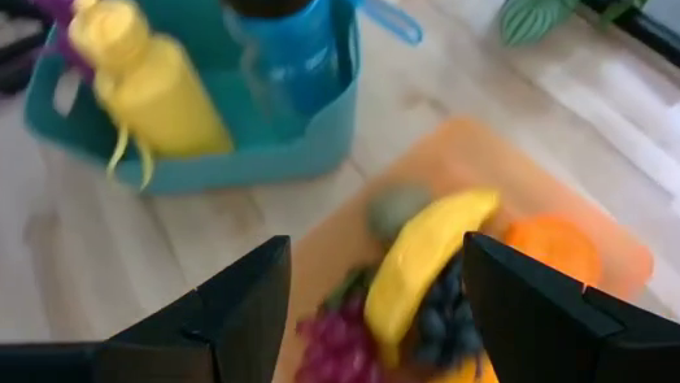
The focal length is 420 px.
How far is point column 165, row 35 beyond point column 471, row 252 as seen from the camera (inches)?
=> 13.7 inches
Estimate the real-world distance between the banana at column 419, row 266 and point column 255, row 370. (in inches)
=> 8.6 inches
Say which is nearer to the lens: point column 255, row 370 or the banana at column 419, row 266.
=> point column 255, row 370
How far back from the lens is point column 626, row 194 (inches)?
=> 14.9 inches
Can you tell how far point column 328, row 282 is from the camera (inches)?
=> 13.8 inches
